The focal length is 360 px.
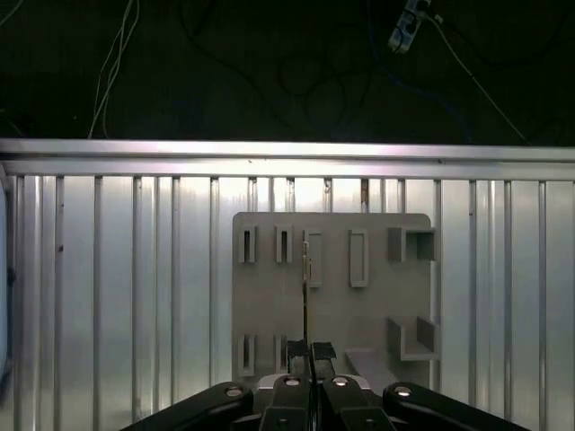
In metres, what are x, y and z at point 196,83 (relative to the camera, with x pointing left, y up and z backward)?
(0.302, 0.464, -1.194)

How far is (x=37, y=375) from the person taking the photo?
361mm

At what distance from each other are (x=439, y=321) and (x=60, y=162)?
1.425 feet

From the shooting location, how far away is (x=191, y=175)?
37.4 cm

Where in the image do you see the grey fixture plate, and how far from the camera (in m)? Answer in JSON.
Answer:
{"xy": [334, 310], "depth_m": 0.368}

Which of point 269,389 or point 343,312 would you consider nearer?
point 269,389

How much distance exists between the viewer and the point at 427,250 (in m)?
0.353

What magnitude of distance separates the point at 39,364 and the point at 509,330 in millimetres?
499

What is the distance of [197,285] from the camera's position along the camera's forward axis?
0.370 metres

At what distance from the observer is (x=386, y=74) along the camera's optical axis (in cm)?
122.2

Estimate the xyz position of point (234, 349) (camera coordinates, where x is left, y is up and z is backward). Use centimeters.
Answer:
(5.3, -13.1, -36.1)

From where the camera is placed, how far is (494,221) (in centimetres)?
38.7

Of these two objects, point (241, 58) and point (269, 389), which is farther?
point (241, 58)

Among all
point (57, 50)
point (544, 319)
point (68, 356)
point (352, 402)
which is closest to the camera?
point (352, 402)

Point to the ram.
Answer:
(306, 288)

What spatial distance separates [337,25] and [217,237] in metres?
1.118

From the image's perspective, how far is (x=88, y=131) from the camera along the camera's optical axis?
3.842 ft

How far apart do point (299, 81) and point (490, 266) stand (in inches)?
39.02

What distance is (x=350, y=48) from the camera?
1.218m
